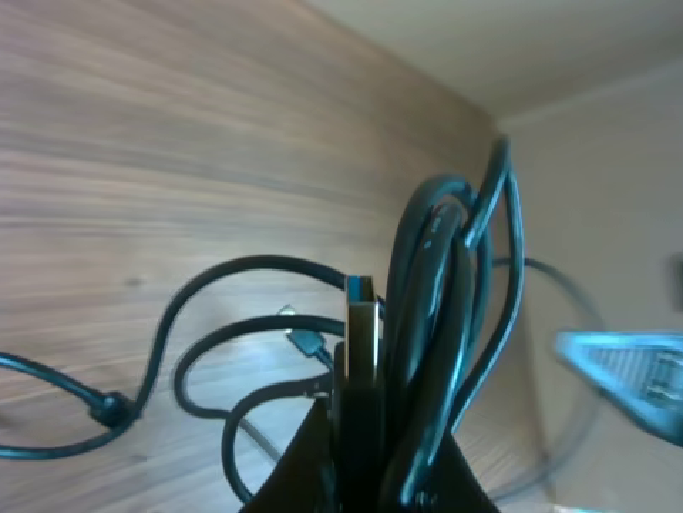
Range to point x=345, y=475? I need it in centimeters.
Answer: 7.0 centimeters
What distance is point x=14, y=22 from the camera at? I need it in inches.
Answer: 12.5 inches
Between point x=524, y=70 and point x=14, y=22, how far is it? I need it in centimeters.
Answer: 69.7 centimeters
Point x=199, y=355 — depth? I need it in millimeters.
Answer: 374 millimeters
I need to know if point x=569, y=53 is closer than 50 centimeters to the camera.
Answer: No
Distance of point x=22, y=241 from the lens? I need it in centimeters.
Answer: 29.9 centimeters
